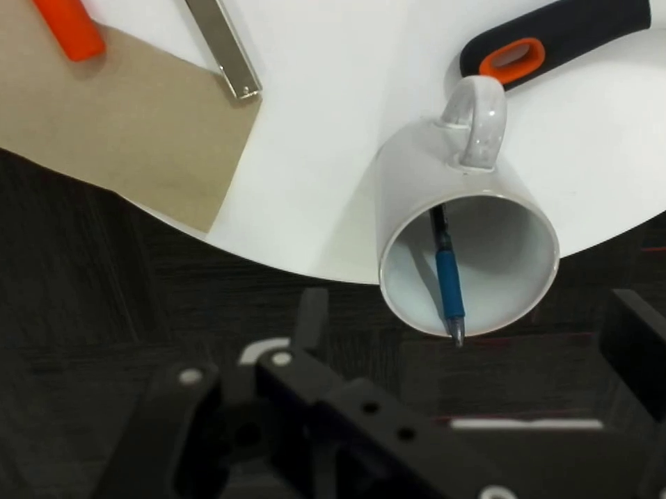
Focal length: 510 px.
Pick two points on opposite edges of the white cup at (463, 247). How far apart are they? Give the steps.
True size ~ 13.6 cm
Edge pixels: (417, 121), (493, 330)
Size in the image = sqrt((493 - 417)**2 + (330 - 121)**2) = 222 px
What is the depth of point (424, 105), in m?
0.33
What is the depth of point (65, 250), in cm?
120.5
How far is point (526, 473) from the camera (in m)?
0.08
